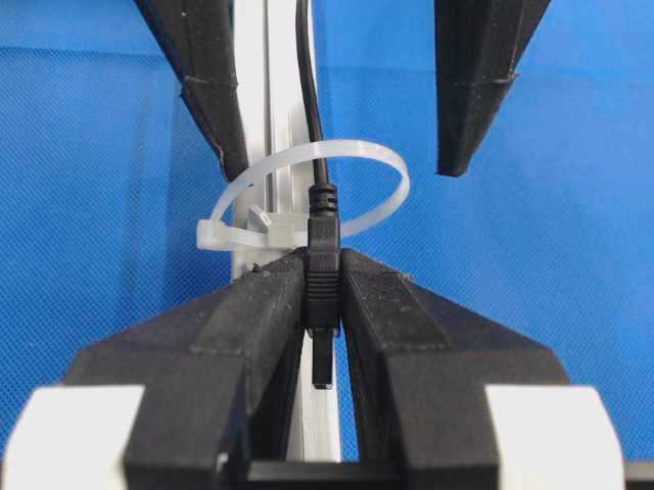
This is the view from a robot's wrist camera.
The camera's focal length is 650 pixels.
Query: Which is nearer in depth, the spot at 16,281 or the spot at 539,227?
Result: The spot at 16,281 is nearer the lens.
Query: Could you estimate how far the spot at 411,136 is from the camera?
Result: The spot at 411,136 sits about 0.259 meters away.
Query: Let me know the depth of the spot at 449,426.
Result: Estimated at 0.064 meters.
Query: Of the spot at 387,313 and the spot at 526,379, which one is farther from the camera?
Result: Looks like the spot at 387,313.
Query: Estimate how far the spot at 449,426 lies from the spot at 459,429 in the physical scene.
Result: That's roughly 0.001 meters.
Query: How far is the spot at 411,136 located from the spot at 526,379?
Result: Somewhere around 0.198 meters.
